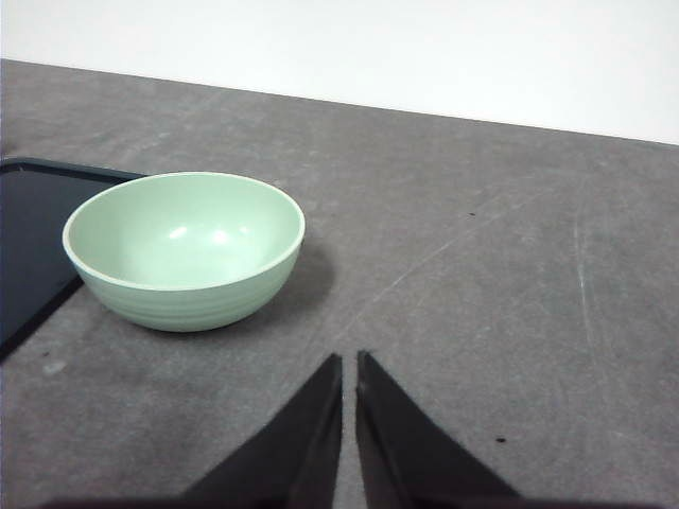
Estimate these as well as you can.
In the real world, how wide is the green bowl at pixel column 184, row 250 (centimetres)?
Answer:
about 12.2 cm
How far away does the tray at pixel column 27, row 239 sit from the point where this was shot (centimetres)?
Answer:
about 35.1 cm
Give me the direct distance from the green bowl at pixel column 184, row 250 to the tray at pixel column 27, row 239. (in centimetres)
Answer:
about 11.3 cm
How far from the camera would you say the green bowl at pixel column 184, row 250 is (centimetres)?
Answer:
about 35.5 cm
